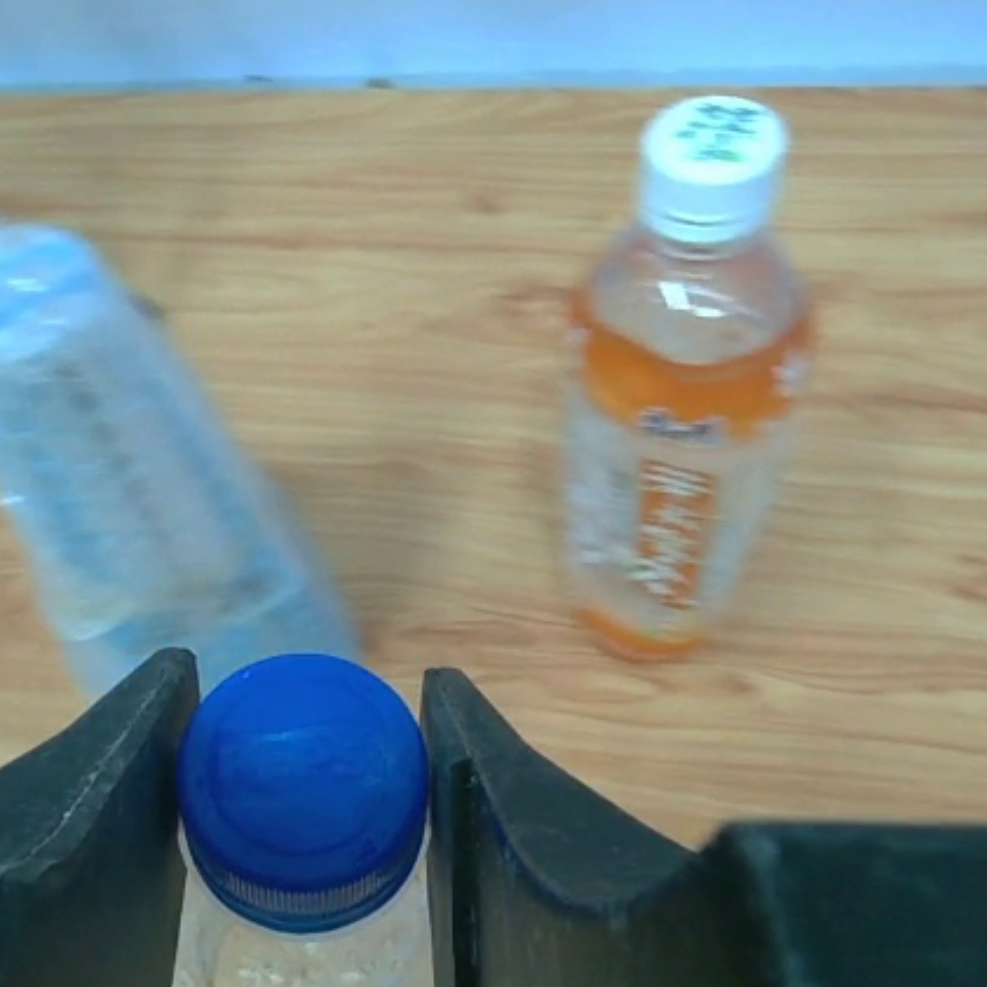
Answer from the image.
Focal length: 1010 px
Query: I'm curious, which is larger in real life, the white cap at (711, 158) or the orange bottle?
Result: the orange bottle
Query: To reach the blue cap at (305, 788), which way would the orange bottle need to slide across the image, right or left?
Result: left
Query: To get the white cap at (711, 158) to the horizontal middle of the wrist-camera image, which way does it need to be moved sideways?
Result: left
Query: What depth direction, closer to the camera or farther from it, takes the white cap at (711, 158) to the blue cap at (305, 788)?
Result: closer
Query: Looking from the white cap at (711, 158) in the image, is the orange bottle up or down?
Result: down
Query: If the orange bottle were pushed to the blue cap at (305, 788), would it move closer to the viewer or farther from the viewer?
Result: closer
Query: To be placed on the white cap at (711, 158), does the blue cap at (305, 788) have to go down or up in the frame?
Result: up
